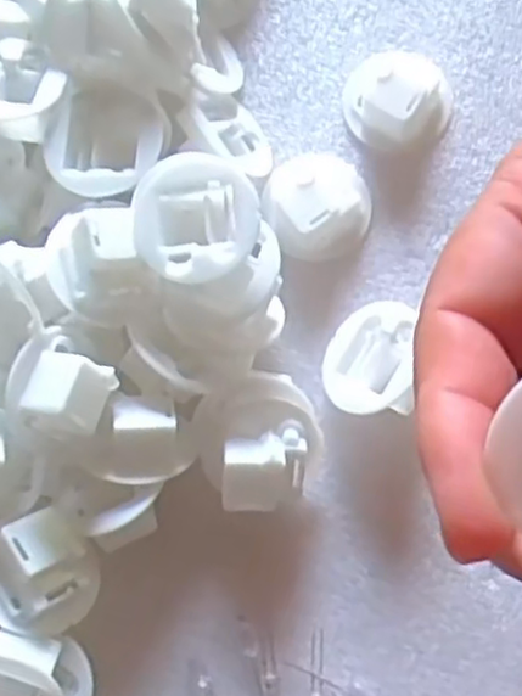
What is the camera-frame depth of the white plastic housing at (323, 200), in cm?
25.2
